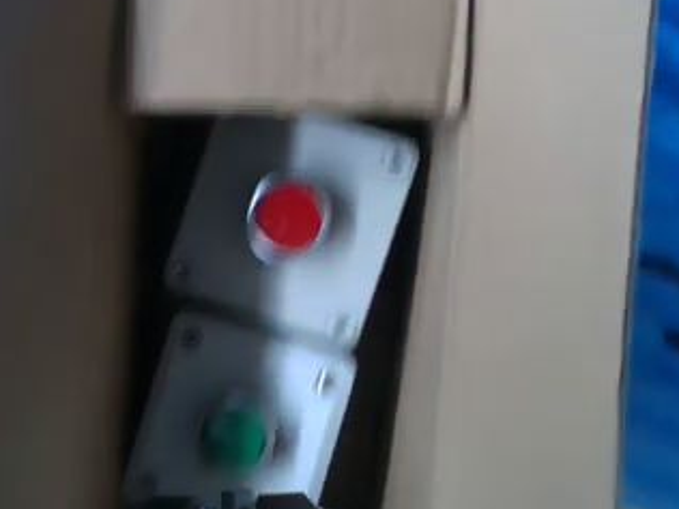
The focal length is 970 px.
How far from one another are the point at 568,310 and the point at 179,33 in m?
0.139

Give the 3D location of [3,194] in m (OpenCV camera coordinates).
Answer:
(-0.089, -0.016, 0.251)

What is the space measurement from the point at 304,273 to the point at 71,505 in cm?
11.0

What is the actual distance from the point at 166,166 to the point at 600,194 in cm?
16.3

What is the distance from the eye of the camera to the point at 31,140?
260mm

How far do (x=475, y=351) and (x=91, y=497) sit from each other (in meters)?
0.128

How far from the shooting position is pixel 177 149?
1.170 feet

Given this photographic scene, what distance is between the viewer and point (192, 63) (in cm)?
29.1

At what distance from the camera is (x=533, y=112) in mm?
278

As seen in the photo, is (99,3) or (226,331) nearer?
(99,3)

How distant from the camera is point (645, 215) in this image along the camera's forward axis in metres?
0.432

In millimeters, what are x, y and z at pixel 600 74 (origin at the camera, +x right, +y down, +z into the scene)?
(69, -48, 266)

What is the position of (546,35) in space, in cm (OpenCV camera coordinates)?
(5.7, -6.1, 27.7)

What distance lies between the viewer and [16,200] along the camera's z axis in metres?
0.256

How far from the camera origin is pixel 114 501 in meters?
0.329

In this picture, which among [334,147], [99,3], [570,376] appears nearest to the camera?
[570,376]

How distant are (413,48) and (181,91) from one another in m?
0.071

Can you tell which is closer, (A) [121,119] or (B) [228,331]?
(A) [121,119]

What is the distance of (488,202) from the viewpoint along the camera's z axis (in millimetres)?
283

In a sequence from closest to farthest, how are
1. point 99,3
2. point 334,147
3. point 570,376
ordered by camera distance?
point 570,376 → point 99,3 → point 334,147

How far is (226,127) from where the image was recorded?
338 mm

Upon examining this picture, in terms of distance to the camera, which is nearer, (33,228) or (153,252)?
(33,228)

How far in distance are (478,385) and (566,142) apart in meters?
0.071
